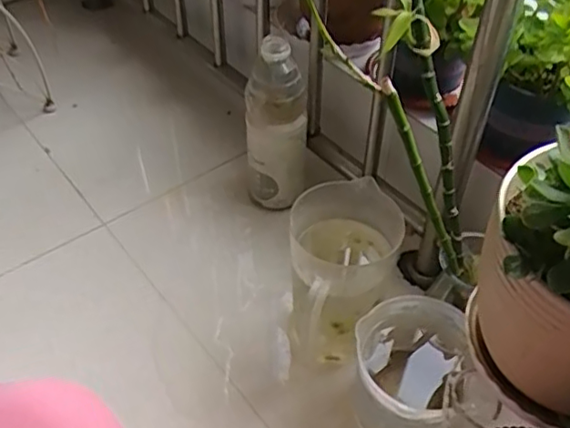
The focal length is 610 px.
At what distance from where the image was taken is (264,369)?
81.2 centimetres

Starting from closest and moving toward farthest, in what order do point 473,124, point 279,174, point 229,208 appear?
point 473,124 → point 279,174 → point 229,208

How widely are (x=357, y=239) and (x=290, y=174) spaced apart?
20.4 cm

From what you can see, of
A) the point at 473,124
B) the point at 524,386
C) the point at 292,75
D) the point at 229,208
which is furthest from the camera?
the point at 229,208

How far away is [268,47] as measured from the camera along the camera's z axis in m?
0.834

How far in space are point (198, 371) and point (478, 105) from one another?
48.0 cm

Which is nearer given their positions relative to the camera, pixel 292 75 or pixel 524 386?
pixel 524 386

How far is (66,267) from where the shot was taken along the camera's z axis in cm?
91.9

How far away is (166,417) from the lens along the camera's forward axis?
75.1 cm

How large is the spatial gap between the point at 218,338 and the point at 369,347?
0.221 metres

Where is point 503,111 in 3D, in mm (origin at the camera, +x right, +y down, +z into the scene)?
(267, -125, 742)

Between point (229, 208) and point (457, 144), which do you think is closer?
point (457, 144)

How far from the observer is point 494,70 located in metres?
0.649

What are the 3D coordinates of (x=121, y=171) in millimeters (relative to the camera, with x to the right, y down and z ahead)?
(-355, -92, 1321)

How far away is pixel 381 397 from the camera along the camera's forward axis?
0.652 m

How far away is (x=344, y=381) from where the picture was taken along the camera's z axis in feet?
2.622

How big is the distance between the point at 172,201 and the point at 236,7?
0.368 meters

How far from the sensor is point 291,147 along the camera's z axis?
912 mm

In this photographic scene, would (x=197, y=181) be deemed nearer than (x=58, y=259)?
No

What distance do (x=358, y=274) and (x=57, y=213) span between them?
558 mm

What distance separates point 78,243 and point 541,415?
2.289 feet

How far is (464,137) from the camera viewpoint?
2.352ft

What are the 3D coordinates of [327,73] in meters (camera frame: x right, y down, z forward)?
(0.064, -0.214, 0.925)
